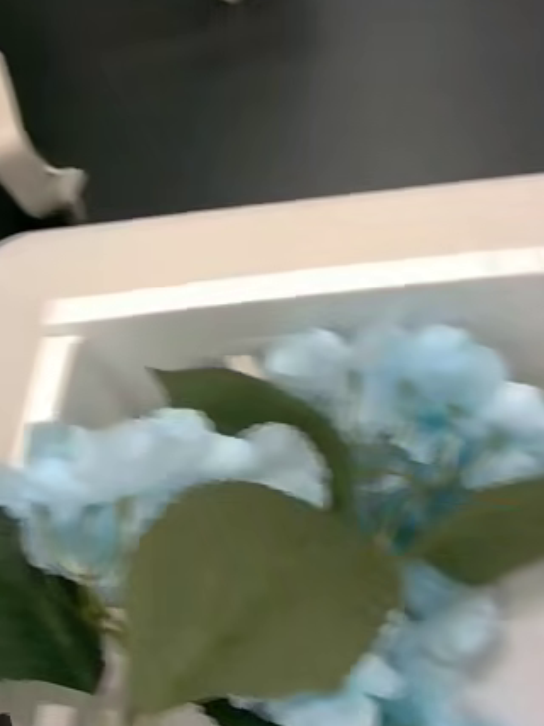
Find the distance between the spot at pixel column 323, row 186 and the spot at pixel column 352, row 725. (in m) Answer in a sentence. Measured point to point, the spot at pixel column 323, row 186 and the spot at pixel column 352, row 725 are 1.38 m apart.
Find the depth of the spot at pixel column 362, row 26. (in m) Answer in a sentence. Along the camera's viewing axis, the spot at pixel column 362, row 26 is 1.73 m out.
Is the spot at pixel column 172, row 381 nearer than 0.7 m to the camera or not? yes
